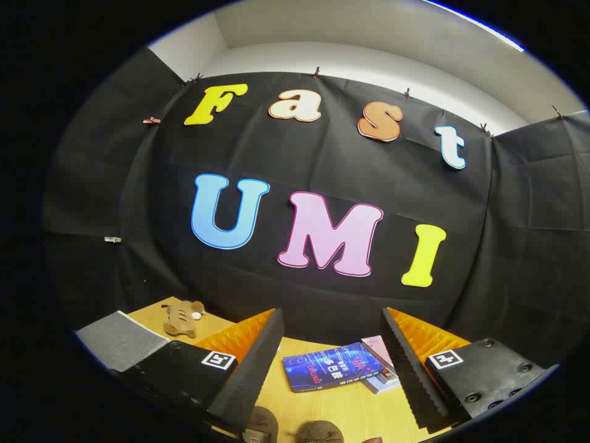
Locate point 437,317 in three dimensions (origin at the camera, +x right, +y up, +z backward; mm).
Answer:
(652, -533, -677)

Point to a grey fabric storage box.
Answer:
[118, 339]

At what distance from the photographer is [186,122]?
887 millimetres

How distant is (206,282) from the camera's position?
0.800 m

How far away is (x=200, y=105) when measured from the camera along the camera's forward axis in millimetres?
883

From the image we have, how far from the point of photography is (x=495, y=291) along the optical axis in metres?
0.540

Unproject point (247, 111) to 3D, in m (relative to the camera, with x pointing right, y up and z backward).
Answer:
(-0.257, 0.603, -0.828)

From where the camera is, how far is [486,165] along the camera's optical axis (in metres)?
0.685

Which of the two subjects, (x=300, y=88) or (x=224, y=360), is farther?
(x=300, y=88)

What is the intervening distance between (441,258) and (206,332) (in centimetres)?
102.9

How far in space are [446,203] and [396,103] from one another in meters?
0.645

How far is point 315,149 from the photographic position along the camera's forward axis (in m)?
0.775

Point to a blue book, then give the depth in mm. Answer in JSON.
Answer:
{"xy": [328, 367], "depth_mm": 423}

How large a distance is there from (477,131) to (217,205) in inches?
57.73

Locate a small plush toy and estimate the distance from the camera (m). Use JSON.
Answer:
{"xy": [182, 318], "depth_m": 0.557}

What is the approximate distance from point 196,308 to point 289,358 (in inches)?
17.08

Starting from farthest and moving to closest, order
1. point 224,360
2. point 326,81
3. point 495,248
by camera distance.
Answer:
point 326,81 > point 495,248 > point 224,360

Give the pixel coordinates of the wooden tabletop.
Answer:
(343, 411)

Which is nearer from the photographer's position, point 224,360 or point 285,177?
point 224,360

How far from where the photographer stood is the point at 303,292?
2.427 feet

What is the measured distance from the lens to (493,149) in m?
0.659
